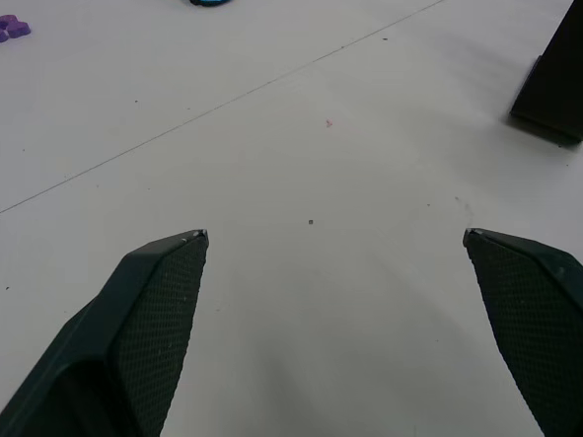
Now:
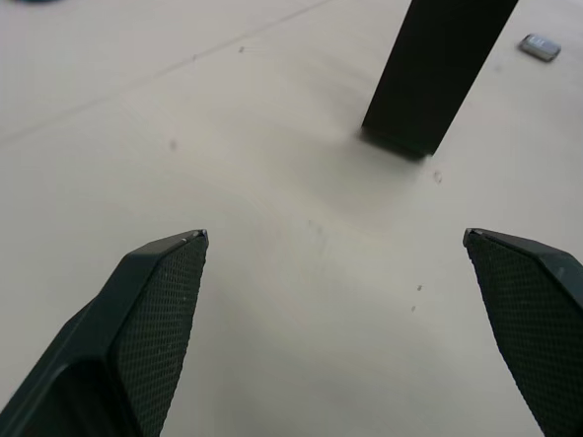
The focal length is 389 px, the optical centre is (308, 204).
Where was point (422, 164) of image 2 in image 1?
[578, 150]
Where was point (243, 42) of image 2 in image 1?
[387, 31]
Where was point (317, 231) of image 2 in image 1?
[467, 208]
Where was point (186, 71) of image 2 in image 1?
[337, 59]
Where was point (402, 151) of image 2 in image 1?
[556, 136]
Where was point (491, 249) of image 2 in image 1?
on the gripper
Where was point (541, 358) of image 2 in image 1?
on the gripper
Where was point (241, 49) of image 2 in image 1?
[386, 38]
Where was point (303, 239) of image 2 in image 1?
[454, 214]
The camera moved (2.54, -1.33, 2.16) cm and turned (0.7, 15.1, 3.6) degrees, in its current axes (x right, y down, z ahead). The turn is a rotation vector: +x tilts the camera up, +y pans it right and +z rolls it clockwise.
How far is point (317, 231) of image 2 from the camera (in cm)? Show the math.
In image 1: (467, 208)
Lens distortion: small
Without the rotation = (467, 208) rotated by (-0.7, -15.1, -3.6) degrees = (357, 206)
Parallax in x = 357 - 317 = 40 px
Pixels from centre = 357 - 308 = 49 px
Depth = (focal length · move right - pixels from centre · move ahead) / parallax = (389 · 2.54 - 49 · 2.16) / 40 = (988.06 - 105.84) / 40 = 882.22 / 40 = 22.1 cm
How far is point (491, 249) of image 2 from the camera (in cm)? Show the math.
In image 1: it moves with the camera, so can't triangulate
Estimated depth ≈ 9.0 cm
